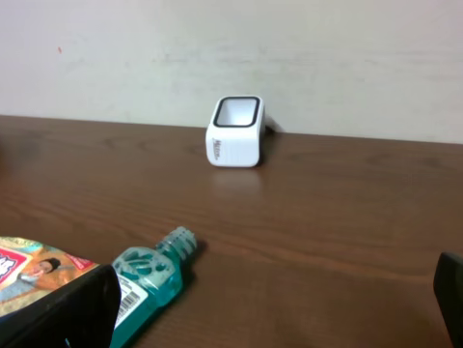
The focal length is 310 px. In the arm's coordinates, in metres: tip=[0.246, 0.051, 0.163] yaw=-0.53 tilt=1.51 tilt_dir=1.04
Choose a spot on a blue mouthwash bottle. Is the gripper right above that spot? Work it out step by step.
Blue mouthwash bottle: at (147, 267)
Spot straight below the gripper: below the picture
Gap right in the picture ≈ -0.119 m
Gap up in the picture ≈ 0.142 m
Picture right, in the arm's axes = (cos(yaw), sin(yaw)) = (cos(-0.53), sin(-0.53)) = (0.863, -0.506)
Picture up, in the arm's axes = (-sin(yaw), cos(yaw)) = (0.506, 0.863)
Move = gap right * picture right + gap up * picture up = -0.119 * (0.863, -0.506) + 0.142 * (0.506, 0.863) = (-0.031, 0.183) m
Goal = tip + move = (0.246, 0.051) + (-0.031, 0.183) = (0.215, 0.234) m
Distance to move = sqrt((-0.031)^2 + 0.183^2) = 0.186 m
Lined up (within 0.02 m)? 0.186 >= 0.02, so no
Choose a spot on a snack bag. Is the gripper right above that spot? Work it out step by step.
Snack bag: at (15, 269)
Spot straight below the gripper: below the picture
Gap right in the picture ≈ -0.250 m
Gap up in the picture ≈ 0.149 m
Picture right, in the arm's axes = (cos(yaw), sin(yaw)) = (cos(-0.53), sin(-0.53)) = (0.863, -0.506)
Picture up, in the arm's axes = (-sin(yaw), cos(yaw)) = (0.506, 0.863)
Move = gap right * picture right + gap up * picture up = -0.250 * (0.863, -0.506) + 0.149 * (0.506, 0.863) = (-0.140, 0.255) m
Goal = tip + move = (0.246, 0.051) + (-0.140, 0.255) = (0.106, 0.306) m
Distance to move = sqrt((-0.140)^2 + 0.255^2) = 0.291 m
Lined up (within 0.02 m)? 0.291 >= 0.02, so no
